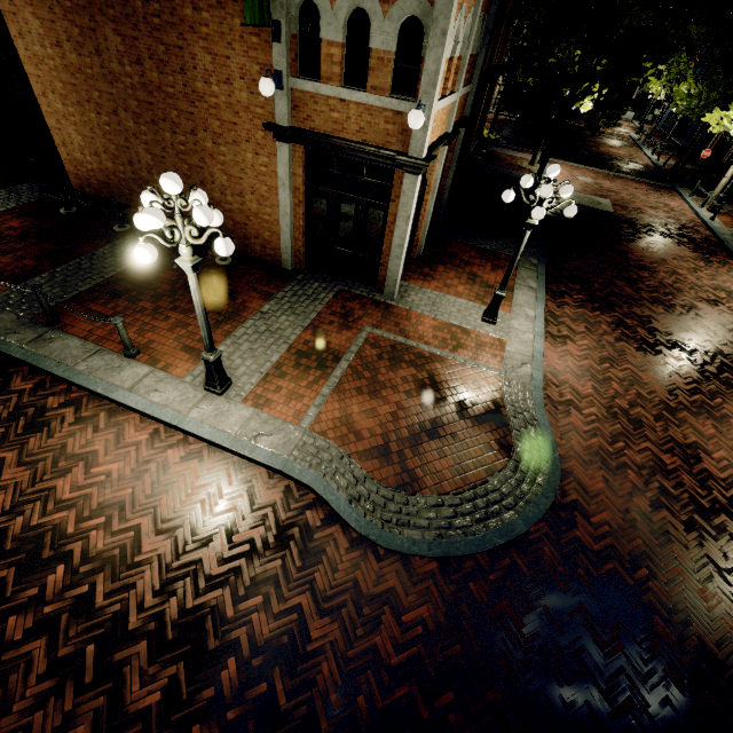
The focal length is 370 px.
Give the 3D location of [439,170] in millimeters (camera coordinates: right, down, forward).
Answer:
(1994, -5384, 10047)

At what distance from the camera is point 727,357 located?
9.88 metres

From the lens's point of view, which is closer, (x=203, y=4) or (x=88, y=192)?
(x=203, y=4)

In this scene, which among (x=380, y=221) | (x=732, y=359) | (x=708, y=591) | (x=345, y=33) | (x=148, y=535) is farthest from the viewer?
(x=732, y=359)

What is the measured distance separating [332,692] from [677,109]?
3566cm

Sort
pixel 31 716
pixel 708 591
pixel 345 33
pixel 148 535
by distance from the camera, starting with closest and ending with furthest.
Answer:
pixel 31 716
pixel 148 535
pixel 708 591
pixel 345 33

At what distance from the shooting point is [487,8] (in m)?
9.52

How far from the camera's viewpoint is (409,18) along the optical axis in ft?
20.7

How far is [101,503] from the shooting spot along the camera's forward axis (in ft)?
17.2

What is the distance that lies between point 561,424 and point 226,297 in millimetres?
8043

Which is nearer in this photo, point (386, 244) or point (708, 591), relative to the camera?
point (708, 591)

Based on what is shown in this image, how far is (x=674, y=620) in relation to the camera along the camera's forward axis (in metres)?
5.05

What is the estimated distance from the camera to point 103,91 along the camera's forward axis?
8.92 m

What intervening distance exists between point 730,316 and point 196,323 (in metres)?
15.6

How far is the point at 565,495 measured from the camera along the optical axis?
6250mm

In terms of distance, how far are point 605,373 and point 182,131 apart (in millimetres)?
11702

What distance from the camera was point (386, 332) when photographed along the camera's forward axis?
8.64 m

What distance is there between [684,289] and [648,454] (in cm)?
887

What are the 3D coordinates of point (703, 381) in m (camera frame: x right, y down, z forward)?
(8.27, 0.38, 8.98)

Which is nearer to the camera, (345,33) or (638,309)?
(345,33)

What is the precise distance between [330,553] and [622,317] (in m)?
10.6

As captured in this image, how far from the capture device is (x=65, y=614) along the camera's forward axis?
4.30m

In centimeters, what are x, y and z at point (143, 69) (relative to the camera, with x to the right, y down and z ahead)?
(-501, -668, 824)
